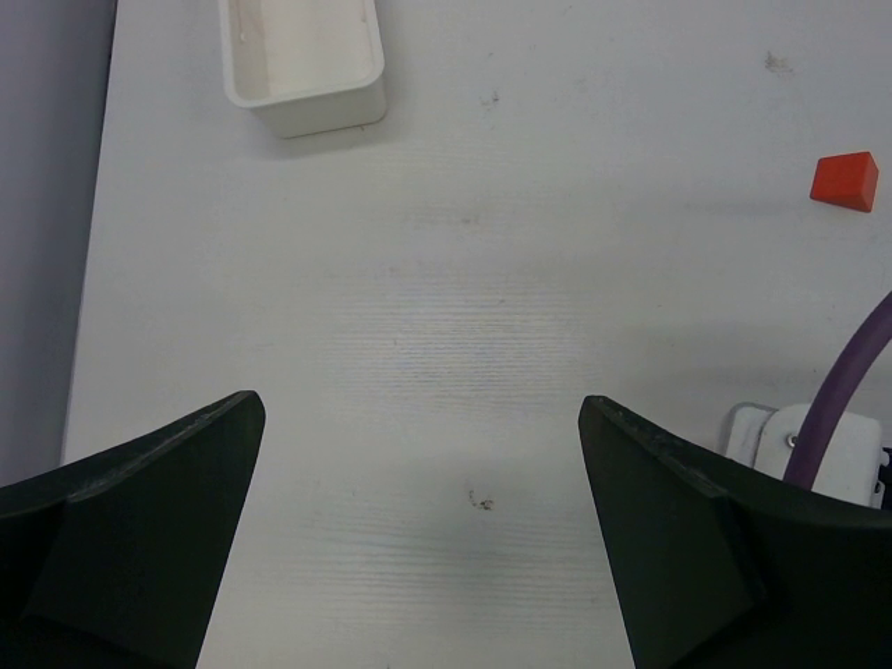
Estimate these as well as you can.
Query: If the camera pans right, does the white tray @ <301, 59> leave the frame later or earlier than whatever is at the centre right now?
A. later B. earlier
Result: B.
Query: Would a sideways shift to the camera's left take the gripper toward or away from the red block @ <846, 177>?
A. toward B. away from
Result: B.
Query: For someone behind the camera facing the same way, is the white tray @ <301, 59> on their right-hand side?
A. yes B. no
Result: B.
